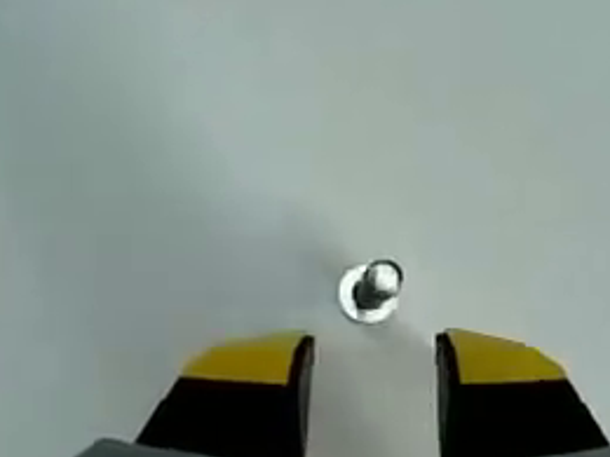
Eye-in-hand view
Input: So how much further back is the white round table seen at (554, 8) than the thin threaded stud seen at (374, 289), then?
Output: 2.9 cm
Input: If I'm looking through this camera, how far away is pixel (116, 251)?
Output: 17.9 cm
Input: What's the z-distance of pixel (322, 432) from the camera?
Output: 16.2 cm
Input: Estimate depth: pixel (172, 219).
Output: 18.1 cm
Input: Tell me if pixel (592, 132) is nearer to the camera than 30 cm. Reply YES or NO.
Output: YES
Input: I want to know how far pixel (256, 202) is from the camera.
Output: 18.0 cm
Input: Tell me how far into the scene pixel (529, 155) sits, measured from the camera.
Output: 17.7 cm
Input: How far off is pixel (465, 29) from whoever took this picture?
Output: 19.0 cm
